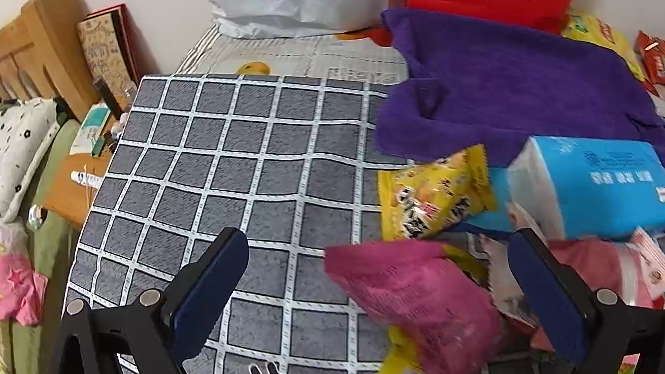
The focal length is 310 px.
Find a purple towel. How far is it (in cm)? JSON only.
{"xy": [495, 85], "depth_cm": 33.0}
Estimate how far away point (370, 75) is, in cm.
33.2
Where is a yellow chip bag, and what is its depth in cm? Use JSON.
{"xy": [422, 200], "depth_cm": 19.5}
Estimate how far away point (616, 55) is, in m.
0.359
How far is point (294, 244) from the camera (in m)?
0.202
